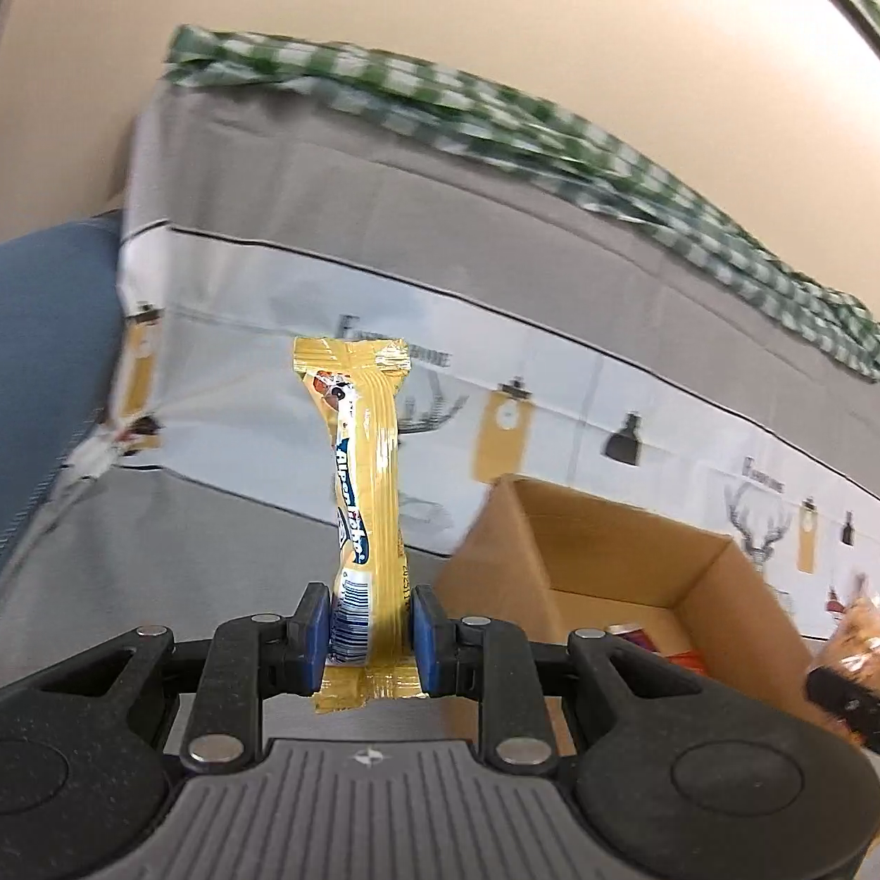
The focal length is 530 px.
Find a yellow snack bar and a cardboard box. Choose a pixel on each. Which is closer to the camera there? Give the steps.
Yellow snack bar: pixel (353, 379), depth ≈ 15.1 cm
Cardboard box: pixel (584, 567), depth ≈ 43.9 cm
Compare the depths: 15.1 < 43.9
Answer: yellow snack bar
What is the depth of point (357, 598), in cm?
13.7
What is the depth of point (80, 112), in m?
0.560
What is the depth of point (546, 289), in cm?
56.9
